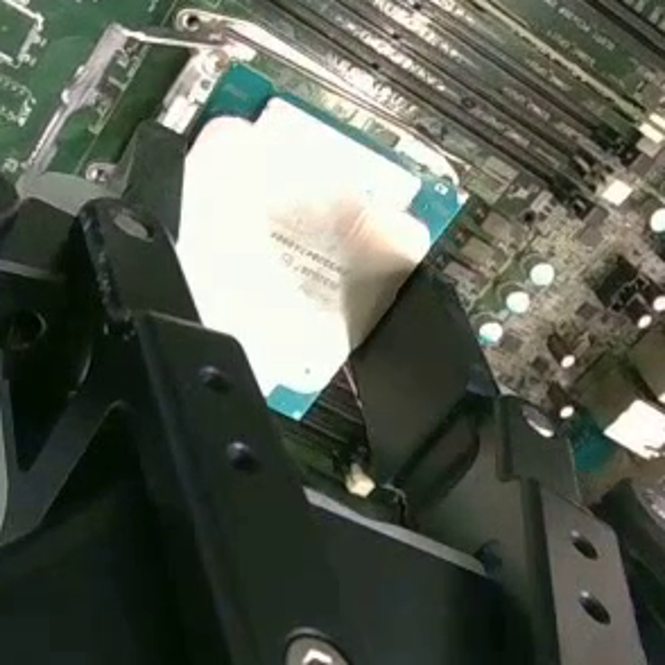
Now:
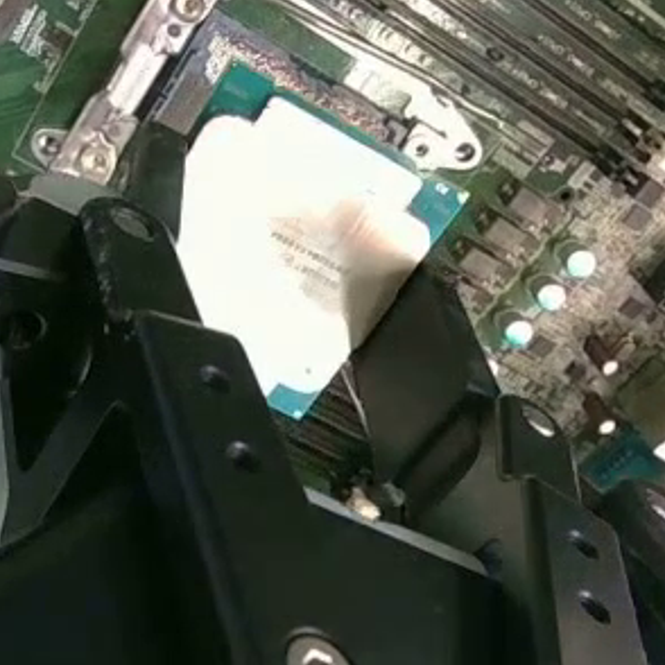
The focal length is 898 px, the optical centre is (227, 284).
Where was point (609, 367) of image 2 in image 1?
[567, 361]
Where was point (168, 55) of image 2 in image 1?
[199, 104]
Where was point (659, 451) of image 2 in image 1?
[609, 431]
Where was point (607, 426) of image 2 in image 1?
[567, 411]
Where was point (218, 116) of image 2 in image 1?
moved
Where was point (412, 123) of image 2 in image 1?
hidden
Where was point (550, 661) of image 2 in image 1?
on the gripper
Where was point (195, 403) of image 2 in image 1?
on the gripper
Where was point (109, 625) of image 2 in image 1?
on the gripper
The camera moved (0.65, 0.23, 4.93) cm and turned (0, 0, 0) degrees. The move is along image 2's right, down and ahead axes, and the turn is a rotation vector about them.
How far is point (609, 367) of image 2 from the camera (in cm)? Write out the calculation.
Same point in image 1: (567, 361)
Lens distortion: small
Corrected for the turn = (567, 361) rotated by (0, 0, 0) degrees = (567, 361)
Disparity in x = 567 - 609 = -42 px
Pixels from centre = 567 - 227 = 340 px
Depth = (focal length × move right - pixels from centre × move ahead) / disparity = (898 × 0.65 - 340 × 4.93) / (-42) = (583.7 - 1676.2) / (-42) = -1092.5 / (-42) = 26.0 cm
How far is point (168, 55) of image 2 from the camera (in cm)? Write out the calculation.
Same point in image 1: (199, 104)
Lens distortion: small
Corrected for the turn = (199, 104) rotated by (0, 0, 0) degrees = (199, 104)
Disparity in y = 104 - 55 = 49 px
Pixels from centre = 104 - 284 = -180 px
Depth = (focal length × move down - pixels from centre × move ahead) / disparity = (898 × 0.23 - (-180) × 4.93) / 49 = (206.54 - (-887.4)) / 49 = 1093.94 / 49 = 22.3 cm
